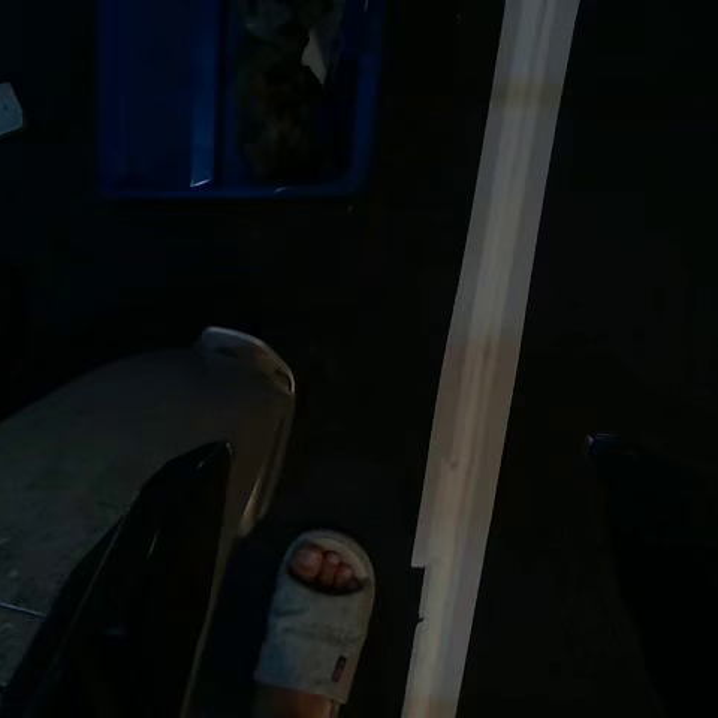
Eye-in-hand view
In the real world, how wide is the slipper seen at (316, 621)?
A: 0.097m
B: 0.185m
A
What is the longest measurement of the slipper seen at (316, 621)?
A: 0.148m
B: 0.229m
A
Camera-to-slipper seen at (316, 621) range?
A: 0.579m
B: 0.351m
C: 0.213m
A
